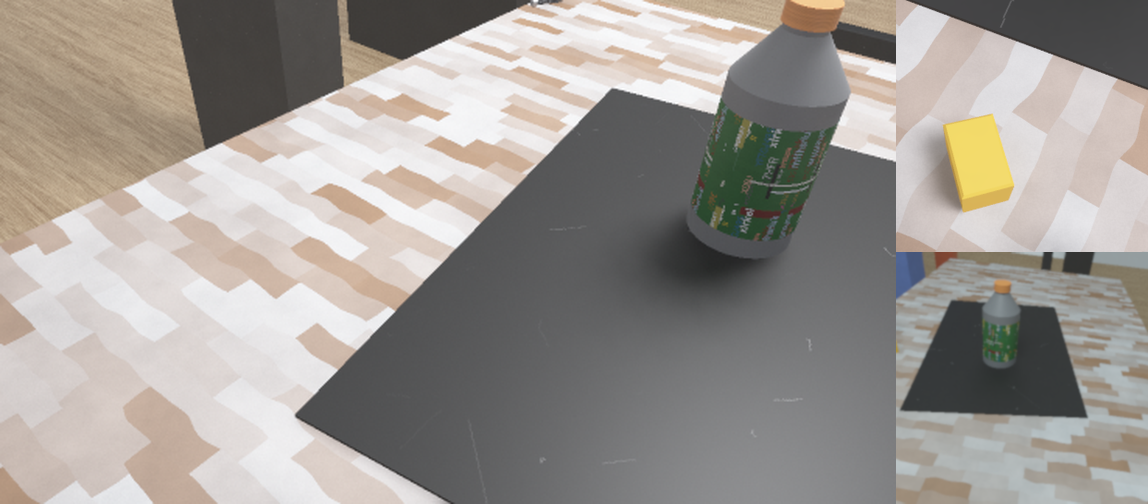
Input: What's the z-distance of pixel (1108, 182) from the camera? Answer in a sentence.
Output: The depth of pixel (1108, 182) is 174 millimetres.
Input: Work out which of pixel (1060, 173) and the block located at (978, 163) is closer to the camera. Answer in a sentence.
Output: From the camera's viewpoint, the closer of pixel (1060, 173) and the block located at (978, 163) is the block located at (978, 163).
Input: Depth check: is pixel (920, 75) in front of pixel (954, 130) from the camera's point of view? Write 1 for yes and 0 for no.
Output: 0
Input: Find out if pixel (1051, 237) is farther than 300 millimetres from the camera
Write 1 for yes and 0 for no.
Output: 0
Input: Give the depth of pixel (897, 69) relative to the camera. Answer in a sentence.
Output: Measured from the camera, pixel (897, 69) is 184 millimetres away.
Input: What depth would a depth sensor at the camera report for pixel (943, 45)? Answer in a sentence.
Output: Measured from the camera, pixel (943, 45) is 192 millimetres away.
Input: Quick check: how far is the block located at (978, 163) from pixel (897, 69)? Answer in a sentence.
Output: As the crow flies, the block located at (978, 163) to pixel (897, 69) is 72 millimetres.
